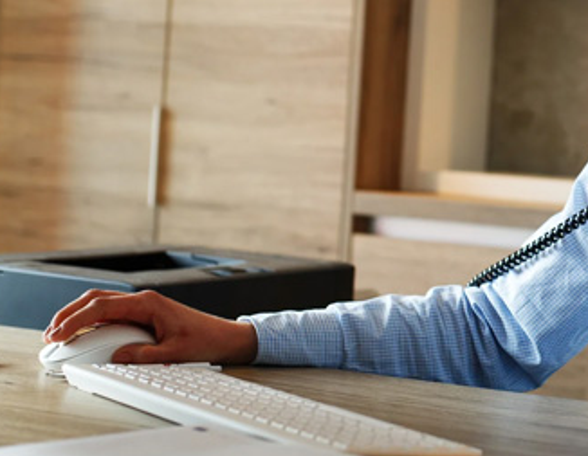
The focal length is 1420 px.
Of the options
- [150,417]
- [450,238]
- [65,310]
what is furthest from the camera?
[450,238]

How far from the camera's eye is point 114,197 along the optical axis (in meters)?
3.49

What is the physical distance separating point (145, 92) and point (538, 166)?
3.24ft

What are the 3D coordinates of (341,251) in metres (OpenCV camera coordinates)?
(0.11, 0.05, 3.23)

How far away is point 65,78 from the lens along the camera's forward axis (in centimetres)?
355

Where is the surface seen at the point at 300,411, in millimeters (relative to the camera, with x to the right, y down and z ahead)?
(6, 150, 1173)

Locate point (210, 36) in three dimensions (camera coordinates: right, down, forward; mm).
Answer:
(-199, -454, 3361)

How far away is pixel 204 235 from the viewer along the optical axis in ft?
11.1

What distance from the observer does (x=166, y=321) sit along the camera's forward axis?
4.69ft

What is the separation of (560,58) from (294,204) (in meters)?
0.78

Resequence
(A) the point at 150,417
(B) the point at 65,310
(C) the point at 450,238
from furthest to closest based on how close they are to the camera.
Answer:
(C) the point at 450,238 → (B) the point at 65,310 → (A) the point at 150,417

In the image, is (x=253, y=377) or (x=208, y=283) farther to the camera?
(x=208, y=283)

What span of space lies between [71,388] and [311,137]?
1999 mm

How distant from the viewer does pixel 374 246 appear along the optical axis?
10.4 ft

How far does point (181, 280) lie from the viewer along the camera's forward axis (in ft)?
5.86

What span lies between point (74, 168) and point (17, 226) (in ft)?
0.73

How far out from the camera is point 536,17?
3.49 m

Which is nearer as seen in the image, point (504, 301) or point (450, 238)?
point (504, 301)

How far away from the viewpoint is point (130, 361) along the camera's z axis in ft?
4.54

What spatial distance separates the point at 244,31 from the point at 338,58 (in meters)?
0.25

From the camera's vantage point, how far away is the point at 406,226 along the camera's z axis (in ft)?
10.4

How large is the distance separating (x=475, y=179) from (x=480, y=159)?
0.31 m

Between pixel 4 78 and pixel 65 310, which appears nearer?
pixel 65 310
